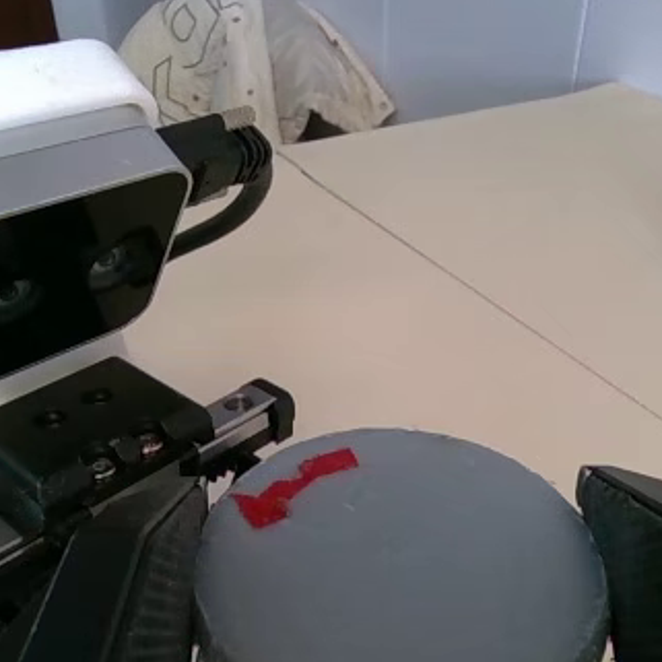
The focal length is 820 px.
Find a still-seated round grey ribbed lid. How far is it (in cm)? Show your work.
Location: (394, 594)
Edges: (199, 606), (605, 606)
Size in pixels = 605 − 199 = 406 px
Actual size ≈ 4.5 cm
Depth = focal length × actual size ÷ size in pixels = 820 × 4.5 ÷ 406 = 9.1 cm
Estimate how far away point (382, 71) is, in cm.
112.8
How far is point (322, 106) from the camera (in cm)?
113.4
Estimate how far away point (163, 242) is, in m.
0.142
